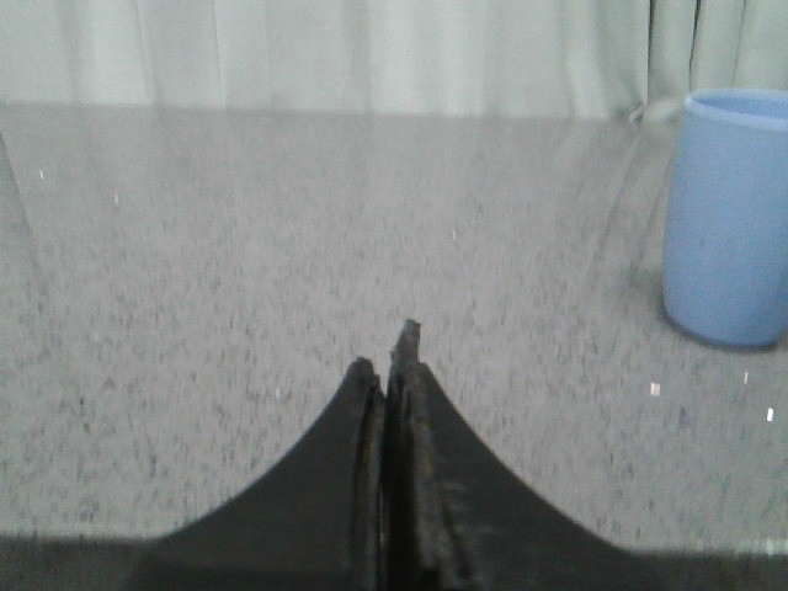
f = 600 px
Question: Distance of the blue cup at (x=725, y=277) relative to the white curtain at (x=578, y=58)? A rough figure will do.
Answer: 538 mm

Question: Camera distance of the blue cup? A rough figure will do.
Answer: 273 mm

